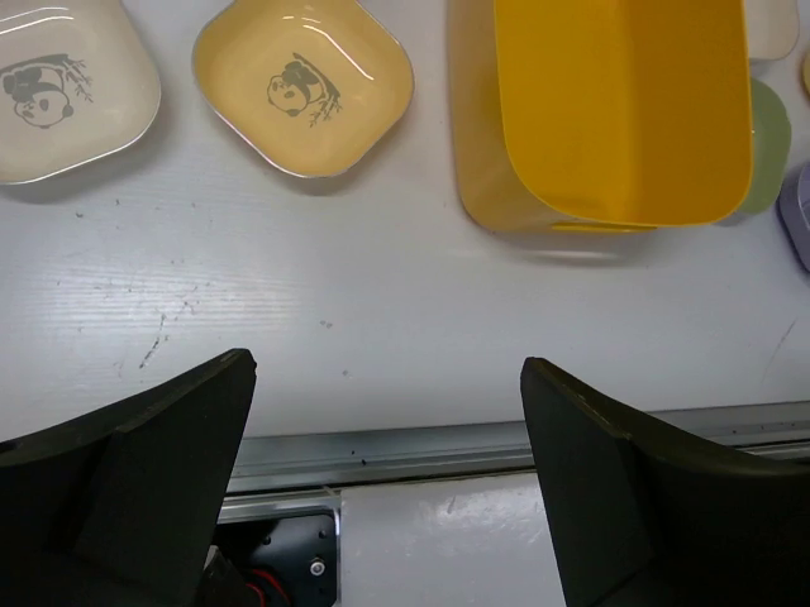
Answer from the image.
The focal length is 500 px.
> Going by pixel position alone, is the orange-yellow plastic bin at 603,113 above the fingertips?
yes
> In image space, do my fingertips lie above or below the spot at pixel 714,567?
above
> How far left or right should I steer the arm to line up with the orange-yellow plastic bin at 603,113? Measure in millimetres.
right 191 mm
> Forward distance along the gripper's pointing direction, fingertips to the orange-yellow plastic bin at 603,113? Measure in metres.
0.362 m
